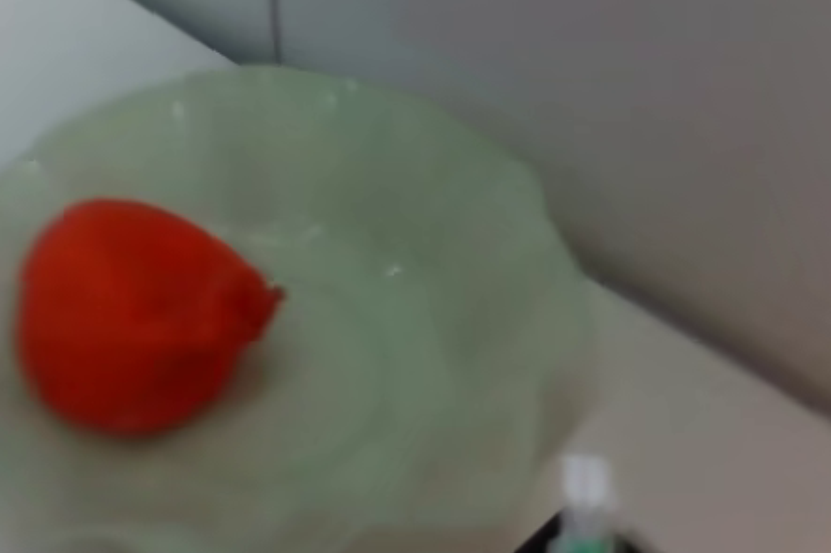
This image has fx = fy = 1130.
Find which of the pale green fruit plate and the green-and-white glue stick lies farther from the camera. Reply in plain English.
The pale green fruit plate is the farther one.
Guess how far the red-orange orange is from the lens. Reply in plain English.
Roughly 36.2 cm from the viewpoint.
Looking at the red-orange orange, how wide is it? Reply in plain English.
Something like 8.0 cm.
